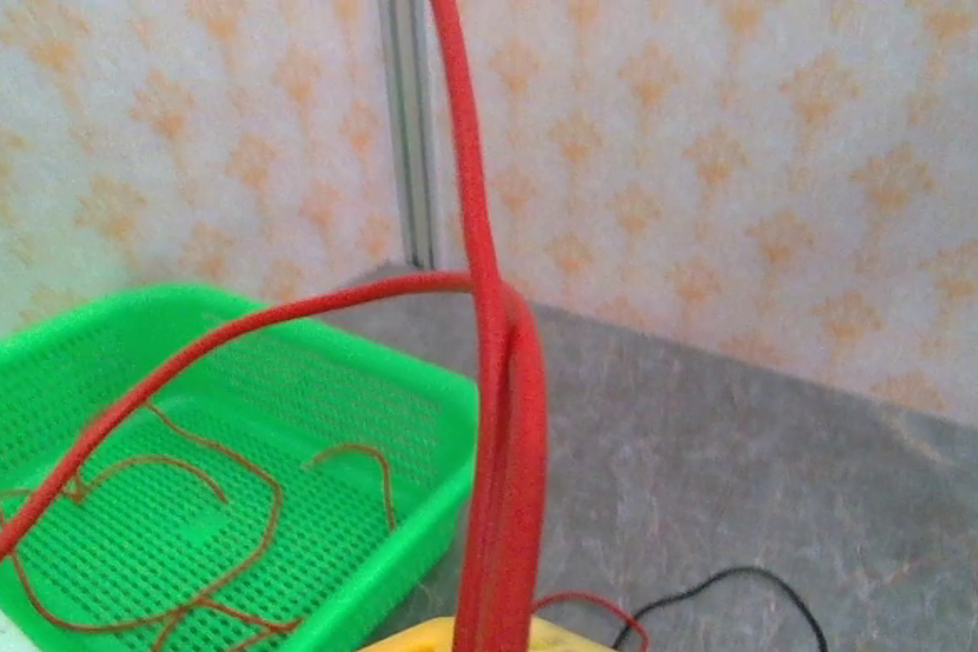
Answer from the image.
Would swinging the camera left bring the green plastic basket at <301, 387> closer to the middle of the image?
yes

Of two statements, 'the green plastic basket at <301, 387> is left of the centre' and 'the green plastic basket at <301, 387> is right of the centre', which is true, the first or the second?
the first

